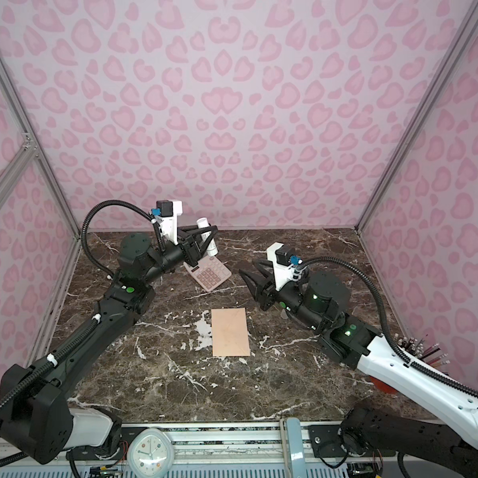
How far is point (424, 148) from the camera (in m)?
0.918
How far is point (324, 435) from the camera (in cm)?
75.6
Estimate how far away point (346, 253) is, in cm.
115.2
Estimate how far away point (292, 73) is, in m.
0.836
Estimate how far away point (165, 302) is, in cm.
101.2
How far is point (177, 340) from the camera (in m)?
0.925
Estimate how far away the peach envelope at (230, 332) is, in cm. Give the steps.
Physical span ≈ 15.2 cm
Endpoints: (229, 308), (231, 356)
Span in the image = √((231 − 229)² + (356 − 308)²) = 48 px
Focal length ≈ 300 px
Depth = focal length × physical span / span in the image = 300 × 15.2 / 48 = 95.0 cm
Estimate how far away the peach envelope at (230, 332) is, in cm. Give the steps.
Physical span ≈ 11.2 cm
Endpoints: (212, 333), (248, 331)
Span in the image = √((248 − 212)² + (333 − 331)²) = 36 px
Depth = focal length × physical span / span in the image = 300 × 11.2 / 36 = 93.3 cm
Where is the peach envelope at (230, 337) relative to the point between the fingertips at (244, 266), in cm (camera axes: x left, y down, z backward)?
1.0, 23.1, -24.0
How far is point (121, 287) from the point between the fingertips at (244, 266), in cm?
27.8
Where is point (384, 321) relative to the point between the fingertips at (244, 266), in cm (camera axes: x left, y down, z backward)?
-19.0, 7.7, 21.8
